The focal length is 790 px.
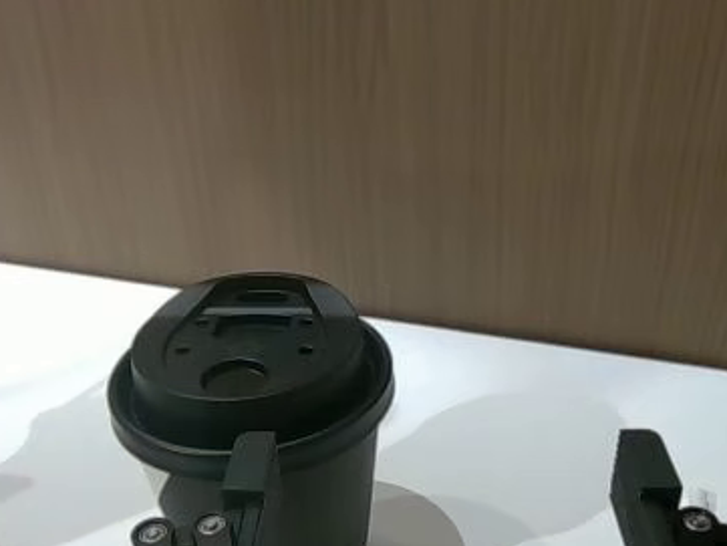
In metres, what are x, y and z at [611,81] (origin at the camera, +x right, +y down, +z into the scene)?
(0.116, -0.089, 0.373)

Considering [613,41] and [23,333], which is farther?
[23,333]

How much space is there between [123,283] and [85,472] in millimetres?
191

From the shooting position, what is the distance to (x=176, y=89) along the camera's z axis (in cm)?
45.6

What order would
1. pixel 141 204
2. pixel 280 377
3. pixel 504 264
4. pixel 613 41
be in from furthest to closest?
pixel 141 204
pixel 504 264
pixel 613 41
pixel 280 377

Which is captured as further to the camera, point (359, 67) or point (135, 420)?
point (359, 67)

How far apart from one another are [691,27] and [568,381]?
6.91 inches

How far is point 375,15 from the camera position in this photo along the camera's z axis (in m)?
0.400

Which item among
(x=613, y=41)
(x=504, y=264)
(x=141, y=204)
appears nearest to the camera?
(x=613, y=41)

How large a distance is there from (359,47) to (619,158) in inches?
5.52

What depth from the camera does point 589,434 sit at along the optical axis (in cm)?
36.2

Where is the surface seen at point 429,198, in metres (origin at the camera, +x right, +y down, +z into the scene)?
(0.036, -0.039, 0.430)

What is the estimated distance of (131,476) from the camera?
1.171 feet

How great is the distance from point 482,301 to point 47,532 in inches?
9.80

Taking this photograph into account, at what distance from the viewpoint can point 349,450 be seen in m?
0.231

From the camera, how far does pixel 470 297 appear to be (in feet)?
1.460

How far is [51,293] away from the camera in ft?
1.727

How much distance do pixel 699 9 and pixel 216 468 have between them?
0.930 ft

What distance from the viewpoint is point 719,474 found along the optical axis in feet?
1.094

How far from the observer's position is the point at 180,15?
0.436m

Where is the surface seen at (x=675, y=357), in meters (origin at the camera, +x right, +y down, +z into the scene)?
(0.168, 0.045, 0.416)

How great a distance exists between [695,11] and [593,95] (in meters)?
0.056

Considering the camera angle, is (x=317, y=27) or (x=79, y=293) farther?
(x=79, y=293)
